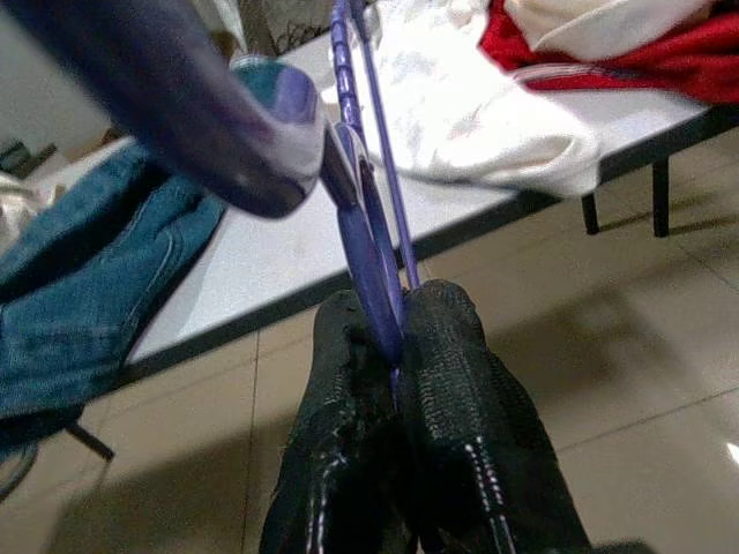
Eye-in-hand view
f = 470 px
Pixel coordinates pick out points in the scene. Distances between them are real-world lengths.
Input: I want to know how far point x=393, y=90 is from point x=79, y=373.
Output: 10.7 in
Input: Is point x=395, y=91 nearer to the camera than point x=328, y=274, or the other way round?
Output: point x=328, y=274
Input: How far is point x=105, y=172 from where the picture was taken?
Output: 12.8 in
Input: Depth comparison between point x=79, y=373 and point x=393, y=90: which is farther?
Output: point x=393, y=90
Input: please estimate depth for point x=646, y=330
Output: 35.6 in
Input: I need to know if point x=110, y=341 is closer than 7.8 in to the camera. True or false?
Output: false
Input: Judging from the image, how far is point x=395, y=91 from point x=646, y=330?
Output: 31.5 in
